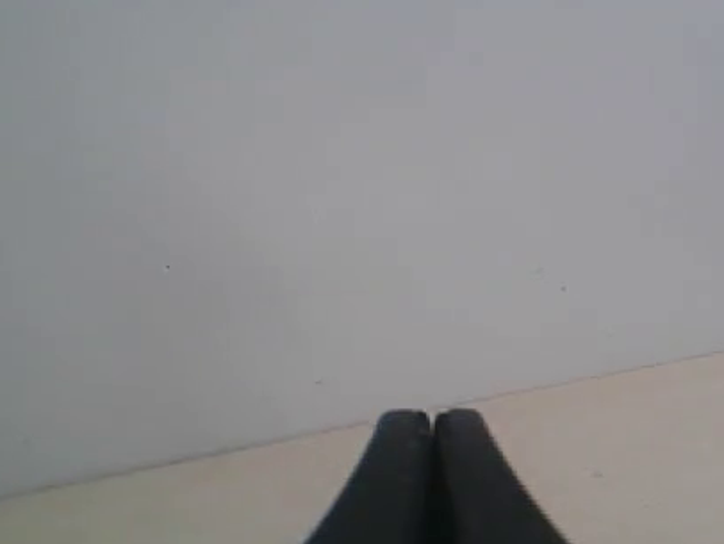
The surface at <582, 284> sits 67.8 cm from the camera.
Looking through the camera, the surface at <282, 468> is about 68.8 cm away.
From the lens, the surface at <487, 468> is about 9.8 cm away.
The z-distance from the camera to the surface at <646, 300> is 68.1 cm.
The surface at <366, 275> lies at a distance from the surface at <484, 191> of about 11.2 cm.
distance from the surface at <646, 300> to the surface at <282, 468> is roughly 31.1 cm
